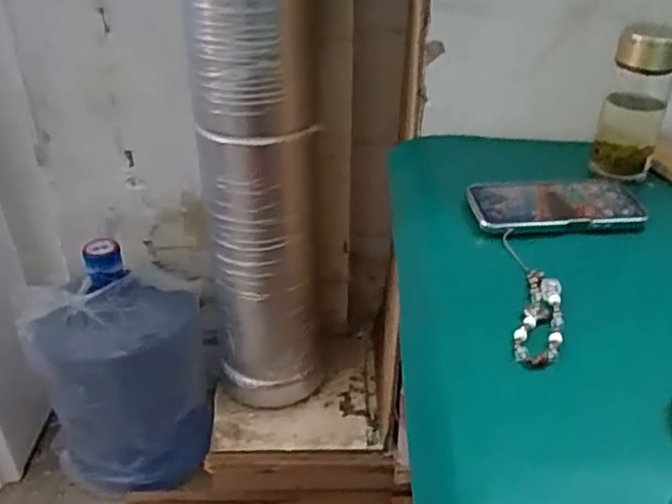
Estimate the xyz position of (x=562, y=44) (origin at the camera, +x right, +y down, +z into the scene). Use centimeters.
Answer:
(26.5, -24.2, 76.3)

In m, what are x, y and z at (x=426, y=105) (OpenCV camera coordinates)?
(0.111, -0.179, 0.809)

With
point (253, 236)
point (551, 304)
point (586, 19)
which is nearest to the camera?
point (551, 304)

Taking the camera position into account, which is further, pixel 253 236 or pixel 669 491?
pixel 253 236

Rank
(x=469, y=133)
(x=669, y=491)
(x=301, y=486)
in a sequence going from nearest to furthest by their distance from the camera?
(x=669, y=491) < (x=469, y=133) < (x=301, y=486)

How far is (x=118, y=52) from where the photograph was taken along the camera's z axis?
106.7 centimetres

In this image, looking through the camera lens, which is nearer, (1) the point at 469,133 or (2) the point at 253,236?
(1) the point at 469,133

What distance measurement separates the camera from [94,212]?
1252 mm

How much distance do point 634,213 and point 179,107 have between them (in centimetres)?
69.2

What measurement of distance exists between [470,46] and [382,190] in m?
0.557

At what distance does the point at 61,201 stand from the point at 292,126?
1.688 feet

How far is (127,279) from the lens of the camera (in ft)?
3.673

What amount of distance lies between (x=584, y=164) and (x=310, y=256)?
54.6cm

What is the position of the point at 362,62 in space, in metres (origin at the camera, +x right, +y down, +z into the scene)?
(0.046, -0.320, 1.127)

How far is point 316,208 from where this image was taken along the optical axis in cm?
114.2

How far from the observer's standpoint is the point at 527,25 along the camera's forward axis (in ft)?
2.468

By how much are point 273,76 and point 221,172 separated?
17.2cm

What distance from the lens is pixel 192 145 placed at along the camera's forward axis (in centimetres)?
108.3

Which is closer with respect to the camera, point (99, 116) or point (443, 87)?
point (443, 87)

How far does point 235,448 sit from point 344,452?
193mm

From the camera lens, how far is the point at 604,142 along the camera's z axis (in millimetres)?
721

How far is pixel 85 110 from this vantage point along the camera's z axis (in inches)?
44.35

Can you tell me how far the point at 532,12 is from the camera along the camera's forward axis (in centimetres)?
74.4
